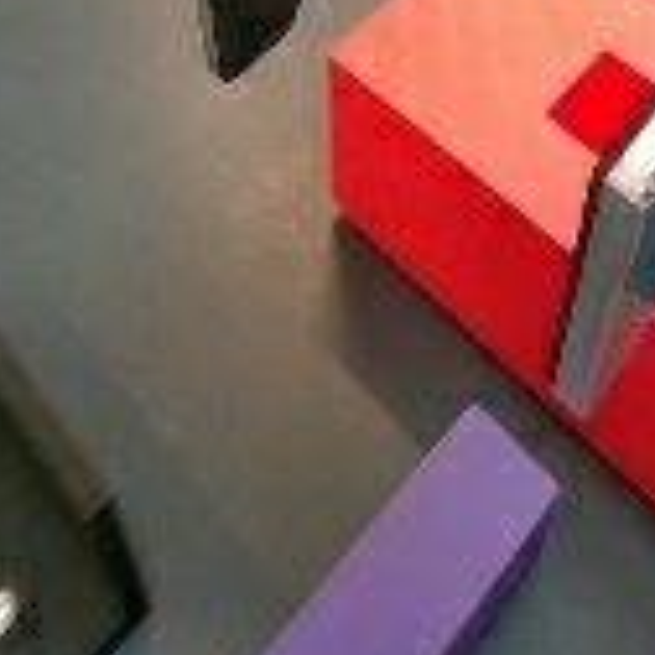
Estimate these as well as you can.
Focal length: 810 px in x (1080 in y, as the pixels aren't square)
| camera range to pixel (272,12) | 168 millimetres |
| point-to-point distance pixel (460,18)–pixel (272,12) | 116 millimetres |
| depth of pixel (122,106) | 330 millimetres |
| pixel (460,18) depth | 266 millimetres |
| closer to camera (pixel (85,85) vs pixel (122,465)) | Pixel (122,465) |
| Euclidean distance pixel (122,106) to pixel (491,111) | 158 millimetres |
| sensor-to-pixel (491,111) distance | 244 millimetres |
